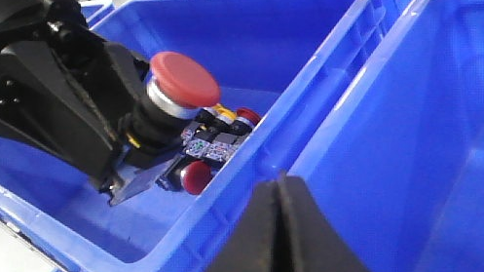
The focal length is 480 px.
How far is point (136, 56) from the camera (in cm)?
33.7
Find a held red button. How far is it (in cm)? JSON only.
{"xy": [184, 79], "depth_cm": 22.2}
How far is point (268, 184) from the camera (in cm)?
10.9
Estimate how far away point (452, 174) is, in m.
0.416
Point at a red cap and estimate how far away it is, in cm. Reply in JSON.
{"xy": [197, 175], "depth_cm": 54.7}
